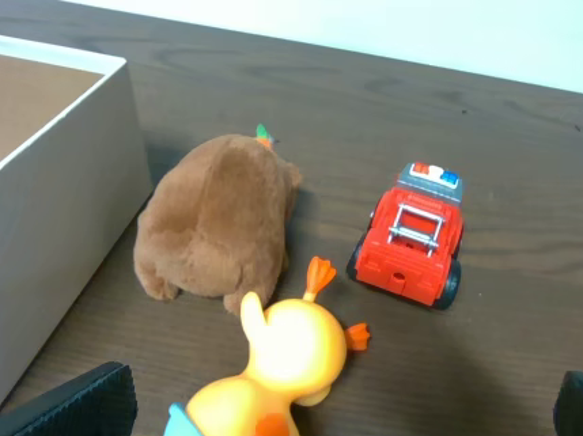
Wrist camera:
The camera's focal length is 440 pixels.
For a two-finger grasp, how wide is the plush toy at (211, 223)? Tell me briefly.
A gripper closing on the plush toy at (211, 223) needs an opening of about 75 mm.
